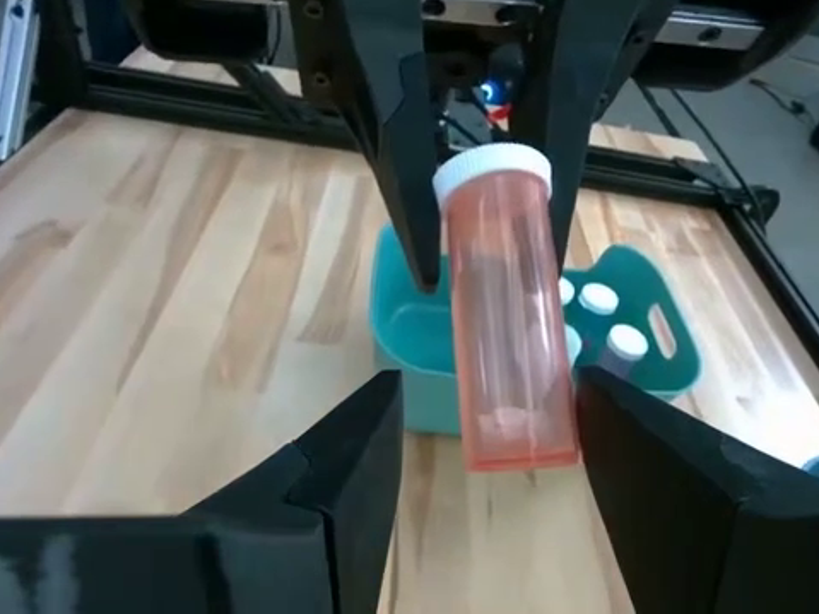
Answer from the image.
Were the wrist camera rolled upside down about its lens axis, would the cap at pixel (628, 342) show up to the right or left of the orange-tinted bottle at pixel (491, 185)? left
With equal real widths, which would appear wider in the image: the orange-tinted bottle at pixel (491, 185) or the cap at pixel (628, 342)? the orange-tinted bottle
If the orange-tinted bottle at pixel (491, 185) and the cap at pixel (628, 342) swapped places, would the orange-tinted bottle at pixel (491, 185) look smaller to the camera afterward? yes
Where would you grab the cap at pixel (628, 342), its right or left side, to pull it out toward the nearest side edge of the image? right
